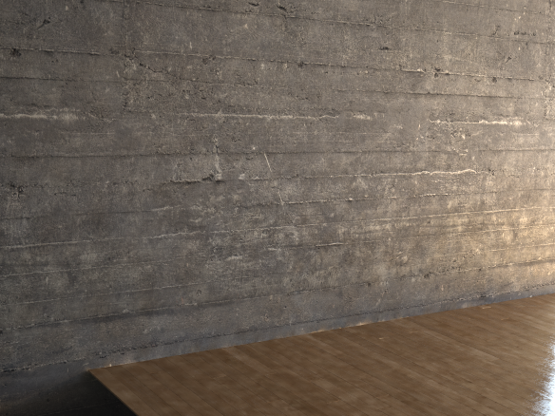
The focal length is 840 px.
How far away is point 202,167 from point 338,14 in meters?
1.13

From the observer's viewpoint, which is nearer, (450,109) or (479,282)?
(450,109)

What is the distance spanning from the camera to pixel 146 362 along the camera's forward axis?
4.14m

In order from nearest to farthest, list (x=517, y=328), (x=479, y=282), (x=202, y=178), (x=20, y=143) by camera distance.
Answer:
(x=20, y=143)
(x=202, y=178)
(x=517, y=328)
(x=479, y=282)

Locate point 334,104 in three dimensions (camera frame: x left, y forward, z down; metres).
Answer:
(-0.31, 4.54, -0.56)

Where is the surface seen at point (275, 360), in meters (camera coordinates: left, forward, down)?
(0.01, 4.27, 0.74)

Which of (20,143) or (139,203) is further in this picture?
(139,203)

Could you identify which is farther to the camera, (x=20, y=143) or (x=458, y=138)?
(x=458, y=138)

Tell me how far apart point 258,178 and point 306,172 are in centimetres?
31

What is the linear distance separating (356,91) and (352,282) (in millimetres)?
1078

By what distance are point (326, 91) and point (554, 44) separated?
1.92 meters

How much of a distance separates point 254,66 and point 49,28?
107 cm

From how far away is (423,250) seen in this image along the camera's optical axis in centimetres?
510

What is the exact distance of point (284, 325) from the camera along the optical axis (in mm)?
4604

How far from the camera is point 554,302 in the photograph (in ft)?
18.5

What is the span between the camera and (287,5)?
425cm

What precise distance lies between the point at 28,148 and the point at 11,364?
95cm

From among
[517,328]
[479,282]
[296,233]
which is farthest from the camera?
[479,282]

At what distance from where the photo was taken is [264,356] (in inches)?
170

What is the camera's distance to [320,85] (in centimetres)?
446

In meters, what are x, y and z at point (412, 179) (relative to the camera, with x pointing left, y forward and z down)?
(-0.80, 4.95, -0.17)

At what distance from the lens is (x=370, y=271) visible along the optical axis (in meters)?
4.88

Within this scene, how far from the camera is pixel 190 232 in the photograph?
417 centimetres
